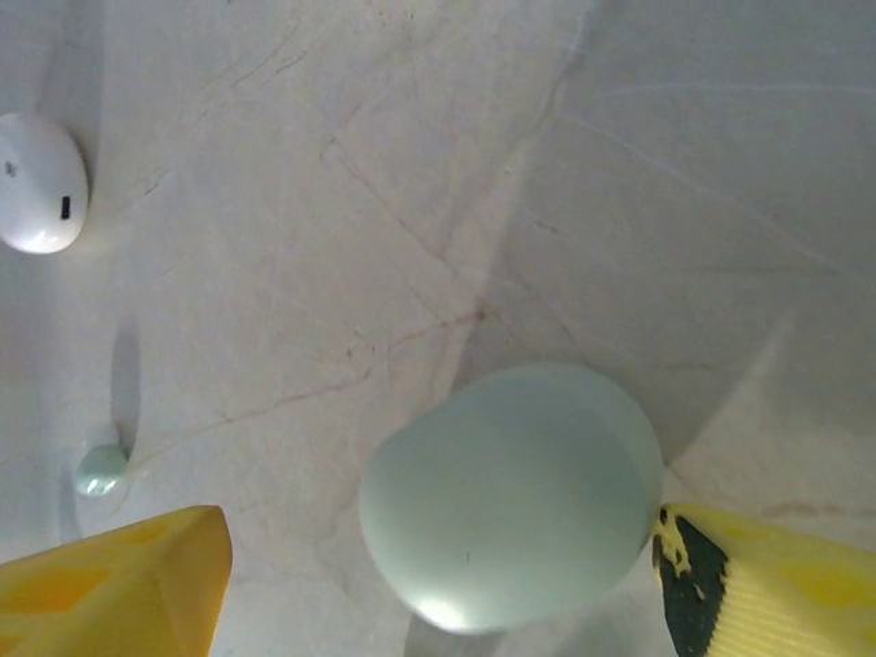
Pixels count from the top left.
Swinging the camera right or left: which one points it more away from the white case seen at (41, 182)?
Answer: Right
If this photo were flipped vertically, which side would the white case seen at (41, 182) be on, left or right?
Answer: Left
